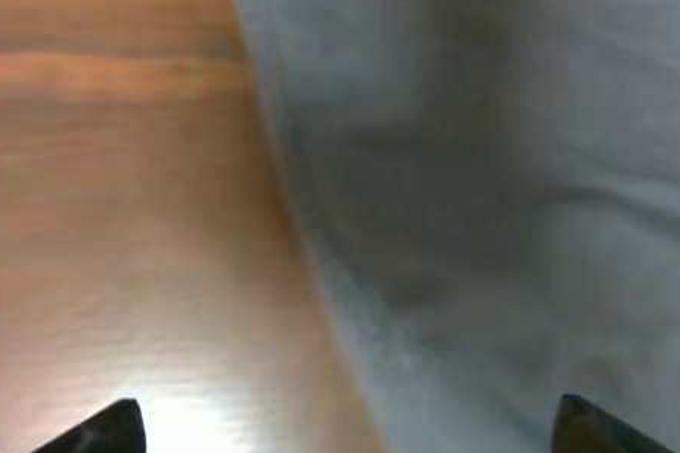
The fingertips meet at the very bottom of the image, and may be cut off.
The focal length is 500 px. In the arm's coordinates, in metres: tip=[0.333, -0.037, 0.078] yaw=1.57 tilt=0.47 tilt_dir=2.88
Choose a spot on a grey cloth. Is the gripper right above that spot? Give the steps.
Grey cloth: at (557, 142)
Where the gripper would land: (313, 357)
Gap right in the picture ≈ 0.090 m
Gap up in the picture ≈ 0.080 m
Picture right, in the arm's axes = (cos(yaw), sin(yaw)) = (cos(1.57), sin(1.57)) = (0.001, 1.000)
Picture up, in the arm's axes = (-sin(yaw), cos(yaw)) = (-1.000, 0.001)
Move = gap right × picture right + gap up × picture up = 0.090 × (0.001, 1.000) + 0.080 × (-1.000, 0.001) = (-0.080, 0.090) m
New position = tip + move = (0.333, -0.037) + (-0.080, 0.090) = (0.253, 0.053) m
Length of the move = √((-0.080)² + 0.090²) = 0.120 m
Lined up (within 0.02 m)? 0.120 ≥ 0.02, so no
